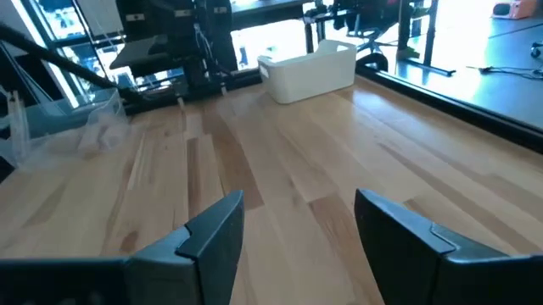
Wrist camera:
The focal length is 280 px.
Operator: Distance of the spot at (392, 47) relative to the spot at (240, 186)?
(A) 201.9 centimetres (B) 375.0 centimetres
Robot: B
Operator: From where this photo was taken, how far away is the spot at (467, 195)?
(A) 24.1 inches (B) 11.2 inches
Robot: B
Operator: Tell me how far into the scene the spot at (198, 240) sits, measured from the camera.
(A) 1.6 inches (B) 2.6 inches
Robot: B
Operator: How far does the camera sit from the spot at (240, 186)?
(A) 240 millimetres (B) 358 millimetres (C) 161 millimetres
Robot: B
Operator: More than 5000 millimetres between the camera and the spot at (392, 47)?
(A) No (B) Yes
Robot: A
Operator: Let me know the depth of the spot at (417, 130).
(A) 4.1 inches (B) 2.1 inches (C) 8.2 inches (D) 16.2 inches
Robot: D
